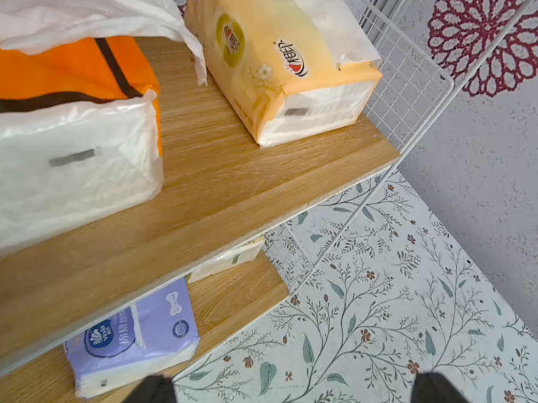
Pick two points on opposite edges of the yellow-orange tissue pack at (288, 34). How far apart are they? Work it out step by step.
Real size ~ 10.5 cm
Edges: (216, 82), (341, 0)
Apparent size = sqrt((341 - 216)**2 + (82 - 0)**2) = 149 px
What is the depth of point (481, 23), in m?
0.614
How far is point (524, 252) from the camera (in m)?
0.649
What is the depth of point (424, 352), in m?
0.513
